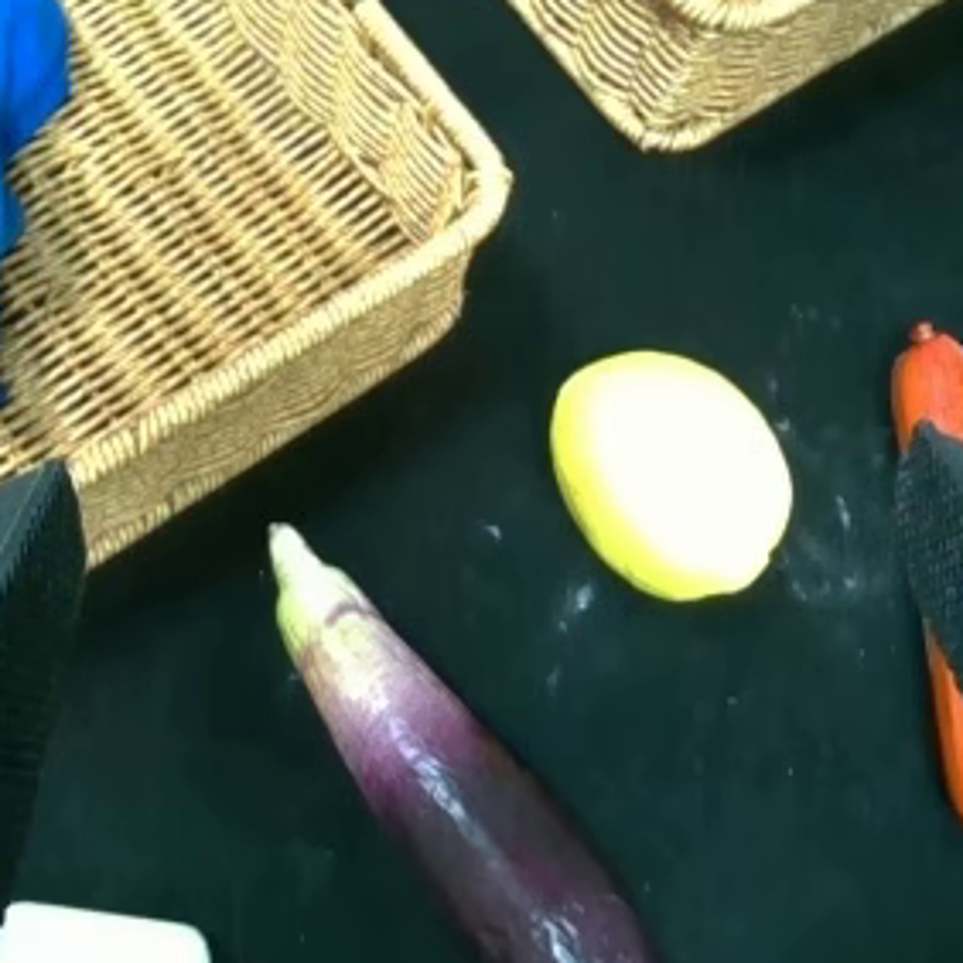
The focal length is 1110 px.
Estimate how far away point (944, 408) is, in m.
0.37
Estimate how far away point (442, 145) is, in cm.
33.5
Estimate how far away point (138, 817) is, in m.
0.32
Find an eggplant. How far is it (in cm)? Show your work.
Position in the image: (462, 807)
Edge pixels: (389, 834), (499, 748)
Apparent size = sqrt((499 - 389)^2 + (834 - 748)^2) = 140 px
Actual size: about 3.8 cm
Depth = focal length * actual size / apparent size = 1110 * 3.8 / 140 = 30.1 cm
